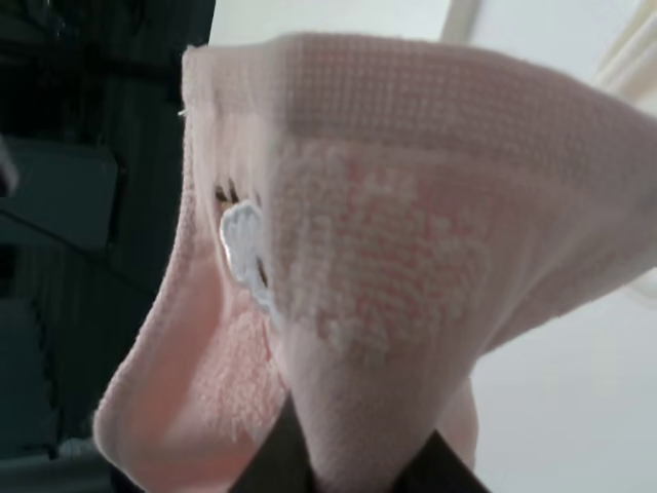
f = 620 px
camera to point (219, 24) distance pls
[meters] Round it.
Point (219, 24) sits about 0.62 meters away.
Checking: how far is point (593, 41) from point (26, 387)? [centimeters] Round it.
Roughly 334 centimeters.
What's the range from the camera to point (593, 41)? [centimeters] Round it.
That's 26 centimeters.
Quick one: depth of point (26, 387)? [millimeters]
About 3092 millimeters.
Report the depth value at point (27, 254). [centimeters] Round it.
Point (27, 254) sits about 308 centimeters away.
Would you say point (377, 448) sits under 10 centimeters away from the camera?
yep
